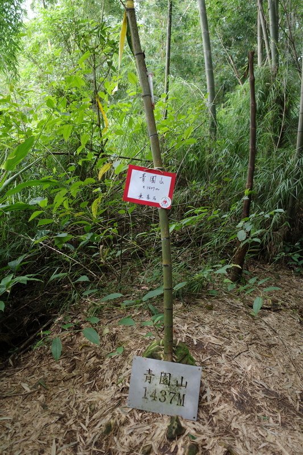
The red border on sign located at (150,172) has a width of 0.22 m.
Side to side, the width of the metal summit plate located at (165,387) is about 0.31 m.
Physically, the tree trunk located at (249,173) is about 1.39 m in length.
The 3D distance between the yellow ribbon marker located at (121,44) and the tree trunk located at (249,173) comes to 1.19 m.
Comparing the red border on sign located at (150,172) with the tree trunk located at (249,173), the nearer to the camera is the red border on sign.
